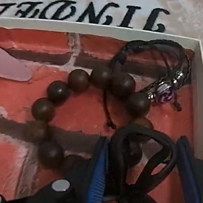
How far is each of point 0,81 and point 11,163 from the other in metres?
0.09

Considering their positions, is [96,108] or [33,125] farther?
[96,108]

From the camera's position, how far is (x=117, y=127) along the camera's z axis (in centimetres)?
18.0

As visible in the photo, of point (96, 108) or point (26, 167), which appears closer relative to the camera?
point (26, 167)

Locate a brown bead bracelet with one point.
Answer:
(65, 89)

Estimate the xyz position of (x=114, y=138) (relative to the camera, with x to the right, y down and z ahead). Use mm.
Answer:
(6, 19, 117)

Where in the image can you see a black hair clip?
(141, 159)

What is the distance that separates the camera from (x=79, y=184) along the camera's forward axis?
8.1cm

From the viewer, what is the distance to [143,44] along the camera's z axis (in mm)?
203

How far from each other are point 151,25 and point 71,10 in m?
0.10

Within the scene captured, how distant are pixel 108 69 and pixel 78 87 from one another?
2.8 centimetres

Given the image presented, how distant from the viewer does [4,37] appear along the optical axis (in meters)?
0.24

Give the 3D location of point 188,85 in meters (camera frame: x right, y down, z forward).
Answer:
(0.077, -0.014, 0.196)

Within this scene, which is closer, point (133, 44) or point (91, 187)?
point (91, 187)

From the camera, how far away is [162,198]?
0.479ft

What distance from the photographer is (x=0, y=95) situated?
0.20 metres

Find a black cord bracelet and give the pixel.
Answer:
(164, 54)

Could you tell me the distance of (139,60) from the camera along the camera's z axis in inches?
8.51

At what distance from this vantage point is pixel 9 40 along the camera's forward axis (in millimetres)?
239

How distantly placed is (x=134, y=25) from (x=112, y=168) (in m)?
0.19
